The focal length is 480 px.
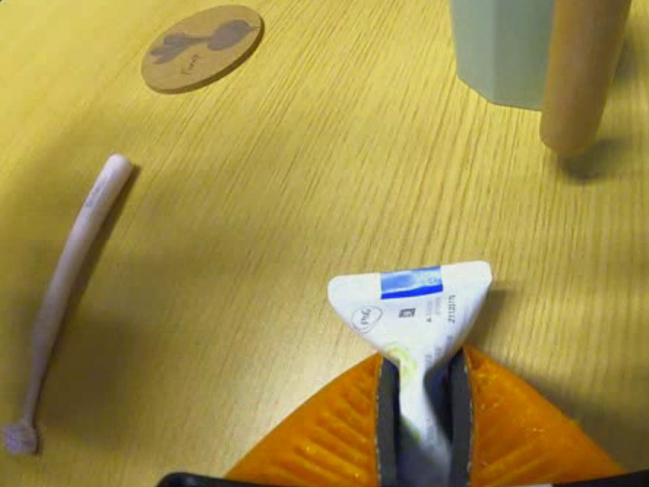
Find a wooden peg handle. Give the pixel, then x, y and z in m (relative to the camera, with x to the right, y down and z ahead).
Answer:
(583, 48), at (0.072, -0.062, 0.107)

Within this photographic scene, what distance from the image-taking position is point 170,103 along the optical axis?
0.815ft

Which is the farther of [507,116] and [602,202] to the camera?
[507,116]

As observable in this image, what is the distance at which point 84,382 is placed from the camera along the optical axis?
0.188 m

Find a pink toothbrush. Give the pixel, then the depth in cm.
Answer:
(63,297), 20.5 cm

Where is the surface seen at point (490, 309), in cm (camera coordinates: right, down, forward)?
(5.6, 2.7, 15.3)

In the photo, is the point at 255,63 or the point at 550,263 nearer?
the point at 550,263

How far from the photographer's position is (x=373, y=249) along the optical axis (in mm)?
177

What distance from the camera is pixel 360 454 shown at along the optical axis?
0.098 meters

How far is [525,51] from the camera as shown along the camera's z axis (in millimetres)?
156

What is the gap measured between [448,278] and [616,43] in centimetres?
9.7

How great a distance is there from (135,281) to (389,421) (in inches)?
5.52

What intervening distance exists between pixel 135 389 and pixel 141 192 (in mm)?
108

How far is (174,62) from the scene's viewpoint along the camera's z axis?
0.862 ft

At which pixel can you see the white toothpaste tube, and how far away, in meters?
(412, 306), 0.140 meters

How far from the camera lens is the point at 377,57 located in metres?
0.221

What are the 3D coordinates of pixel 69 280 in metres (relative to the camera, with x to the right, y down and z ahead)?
(-0.127, 0.025, 0.207)

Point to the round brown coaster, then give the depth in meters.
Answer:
(202, 48), 0.261 meters

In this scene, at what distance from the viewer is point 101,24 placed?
0.329 m

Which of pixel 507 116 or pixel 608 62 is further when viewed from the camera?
pixel 507 116

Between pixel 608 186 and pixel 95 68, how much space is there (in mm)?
337
